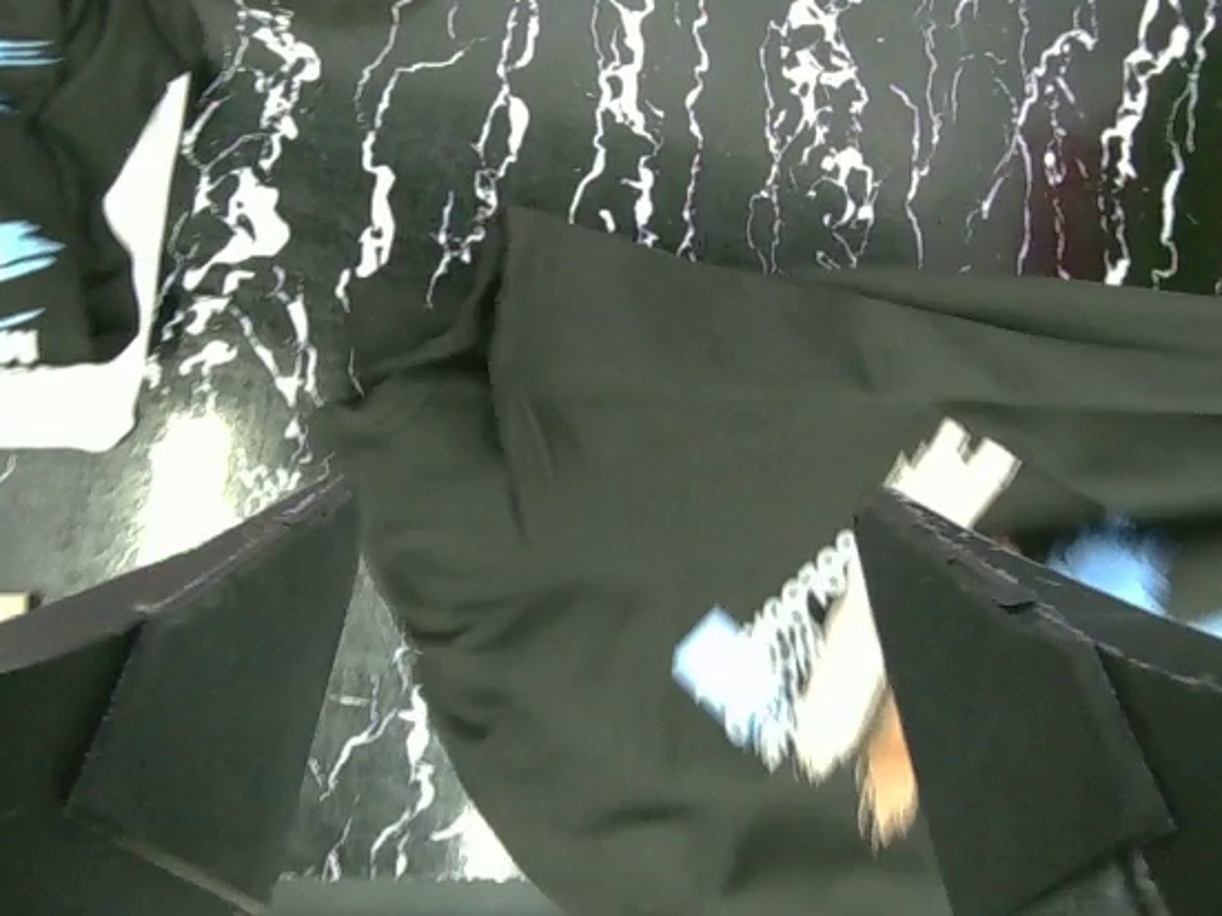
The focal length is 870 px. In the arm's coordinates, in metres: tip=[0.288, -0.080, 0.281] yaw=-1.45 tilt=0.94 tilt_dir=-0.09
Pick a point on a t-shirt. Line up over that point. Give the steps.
T-shirt: at (615, 451)
Spot straight below the gripper: (456, 456)
Gap right in the image ≈ 0.069 m
Gap up in the image ≈ 0.005 m
Image right, in the arm's axes = (cos(yaw), sin(yaw)) = (cos(-1.45), sin(-1.45)) = (0.121, -0.993)
Image up, in the arm's axes = (-sin(yaw), cos(yaw)) = (0.993, 0.121)
Move = gap right * image right + gap up * image up = 0.069 * (0.121, -0.993) + 0.005 * (0.993, 0.121) = (0.013, -0.068) m
Goal = tip + move = (0.288, -0.080) + (0.013, -0.068) = (0.301, -0.148) m
Distance to move = sqrt(0.013^2 + (-0.068)^2) = 0.069 m
Lined up to begin with (within 0.02 m)? 0.069 >= 0.02, so no
